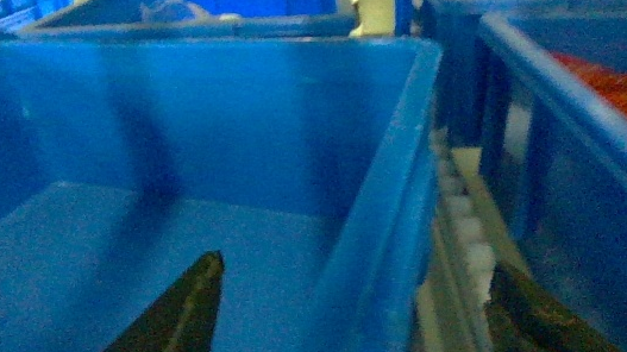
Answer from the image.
Q1. In this picture, how far from the camera is the blue crate at column 449, row 1?
A1. approximately 19.0 inches

Q2. the blue bin at column 555, row 177 less than 25 inches from the end effector fingertips
Answer yes or no.
A2. yes

Q3. Is the blue crate at column 449, row 1 leftward or rightward of the gripper?
A3. right

